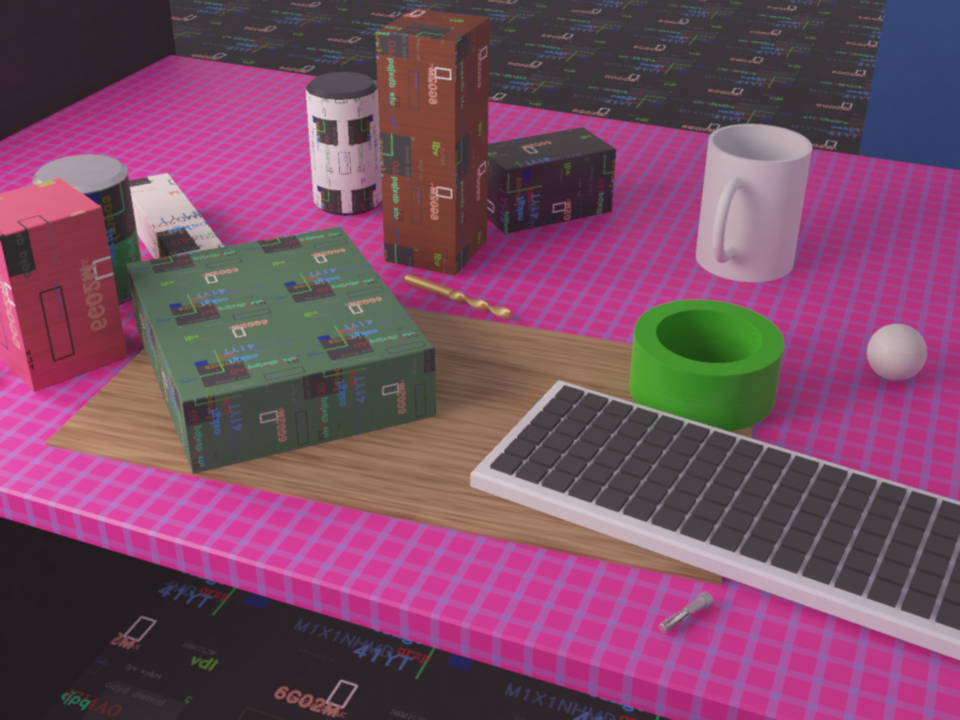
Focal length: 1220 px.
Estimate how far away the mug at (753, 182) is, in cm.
109.6
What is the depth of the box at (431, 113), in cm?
102.7
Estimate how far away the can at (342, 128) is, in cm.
113.5
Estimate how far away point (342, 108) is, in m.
1.104
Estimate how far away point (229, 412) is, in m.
0.801
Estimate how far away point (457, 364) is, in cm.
93.4
